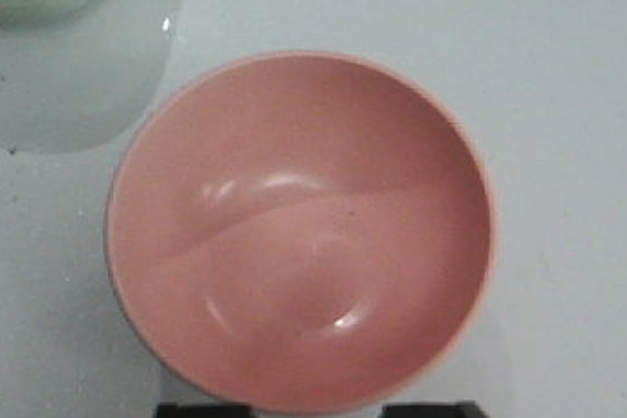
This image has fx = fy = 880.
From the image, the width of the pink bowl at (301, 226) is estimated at 5in.
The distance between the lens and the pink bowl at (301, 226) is 14in.
